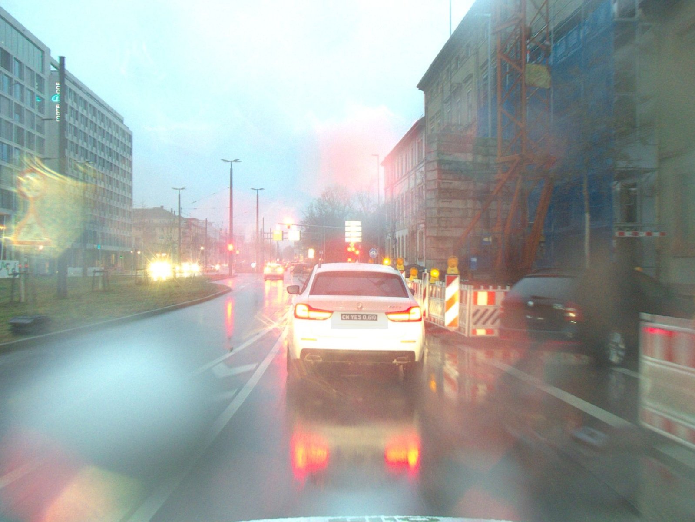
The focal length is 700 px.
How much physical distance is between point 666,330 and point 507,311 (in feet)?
17.7

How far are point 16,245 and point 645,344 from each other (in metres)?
10.9

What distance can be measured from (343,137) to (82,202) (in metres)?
64.2

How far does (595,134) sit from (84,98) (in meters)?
11.0

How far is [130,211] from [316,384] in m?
6.63

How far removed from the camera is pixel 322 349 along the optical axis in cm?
820

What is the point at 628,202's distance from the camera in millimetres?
19191

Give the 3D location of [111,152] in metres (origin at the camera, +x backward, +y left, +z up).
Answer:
(-13.04, 4.39, 1.91)

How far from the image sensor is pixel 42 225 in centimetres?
1268

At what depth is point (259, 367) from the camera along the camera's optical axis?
810 cm

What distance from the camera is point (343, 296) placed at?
831 centimetres

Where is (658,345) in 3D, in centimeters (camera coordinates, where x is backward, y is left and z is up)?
(-621, -275, -71)

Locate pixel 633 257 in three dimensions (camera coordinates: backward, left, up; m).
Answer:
(-22.20, -9.05, 0.12)

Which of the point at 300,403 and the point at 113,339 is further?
the point at 113,339

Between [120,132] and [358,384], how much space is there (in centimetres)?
743

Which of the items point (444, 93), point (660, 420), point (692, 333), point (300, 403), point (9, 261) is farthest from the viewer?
point (444, 93)

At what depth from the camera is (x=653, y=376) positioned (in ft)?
20.3

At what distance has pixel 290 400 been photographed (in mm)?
8175

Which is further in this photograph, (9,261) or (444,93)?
(444,93)

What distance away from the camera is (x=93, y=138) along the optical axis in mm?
12953

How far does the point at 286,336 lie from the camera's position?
27.1 ft

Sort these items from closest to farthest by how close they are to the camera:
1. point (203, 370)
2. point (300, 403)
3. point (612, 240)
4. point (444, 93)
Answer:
point (300, 403), point (203, 370), point (444, 93), point (612, 240)

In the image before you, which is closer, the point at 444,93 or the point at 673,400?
the point at 673,400
